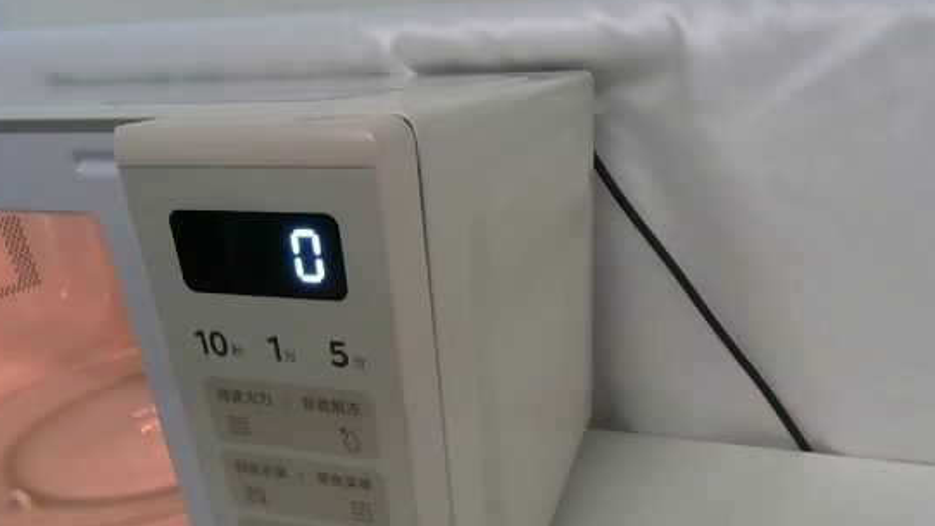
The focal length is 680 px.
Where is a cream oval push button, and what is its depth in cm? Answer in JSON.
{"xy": [254, 413], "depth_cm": 21.0}
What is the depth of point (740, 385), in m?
0.485
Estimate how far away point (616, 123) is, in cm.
42.7
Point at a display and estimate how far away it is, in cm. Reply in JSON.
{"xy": [235, 252], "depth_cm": 18.7}
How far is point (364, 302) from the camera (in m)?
0.184
